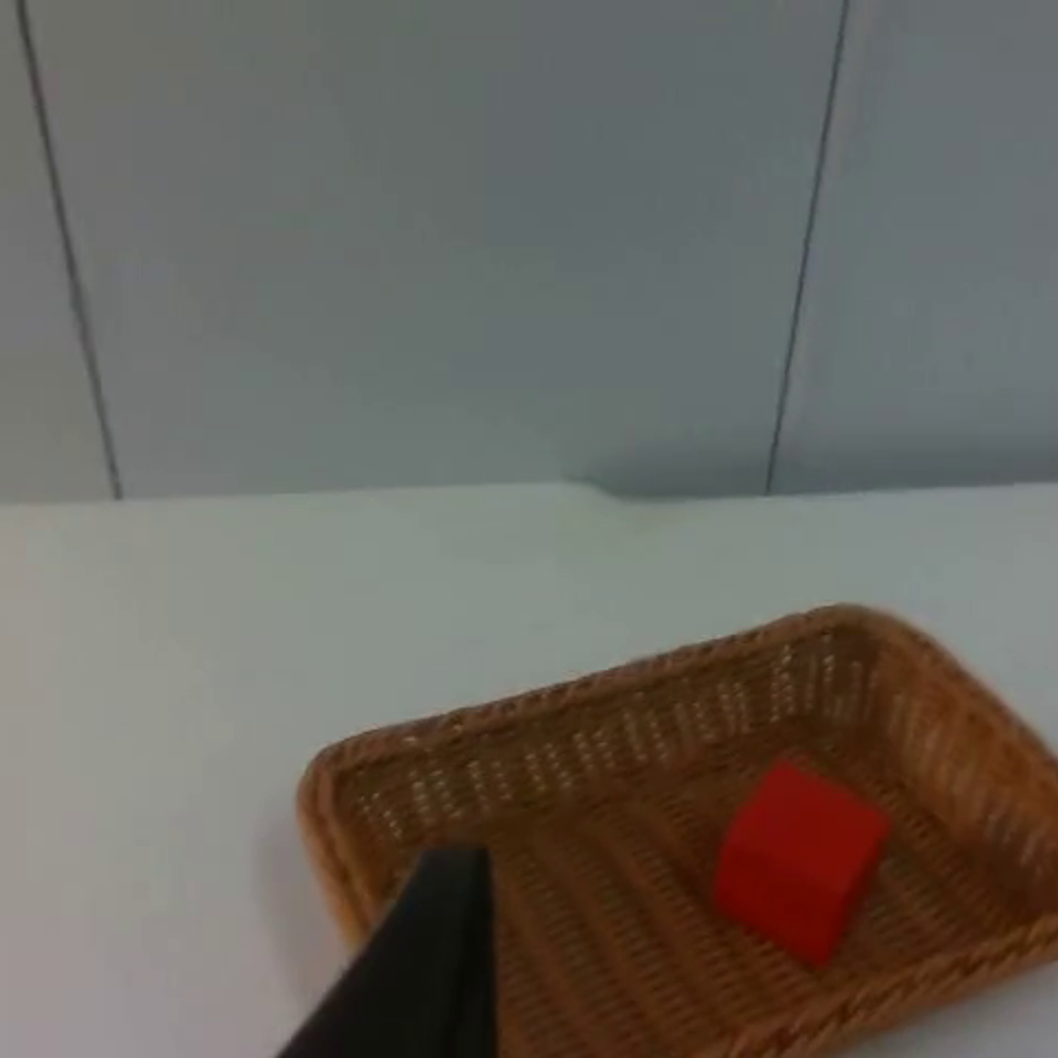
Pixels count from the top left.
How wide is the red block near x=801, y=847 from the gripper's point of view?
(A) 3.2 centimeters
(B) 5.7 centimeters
B

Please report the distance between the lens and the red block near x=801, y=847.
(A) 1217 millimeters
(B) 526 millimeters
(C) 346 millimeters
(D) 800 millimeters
B

